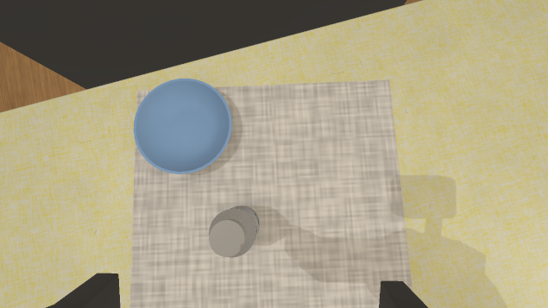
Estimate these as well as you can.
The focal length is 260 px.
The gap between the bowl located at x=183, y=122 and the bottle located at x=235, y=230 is 5.5 centimeters.
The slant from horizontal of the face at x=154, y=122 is 35 degrees.
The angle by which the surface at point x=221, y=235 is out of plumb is 90 degrees.
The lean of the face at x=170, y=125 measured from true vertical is 90 degrees.
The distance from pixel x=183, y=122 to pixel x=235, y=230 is 17.3 centimeters.
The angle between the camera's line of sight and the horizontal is 82 degrees.
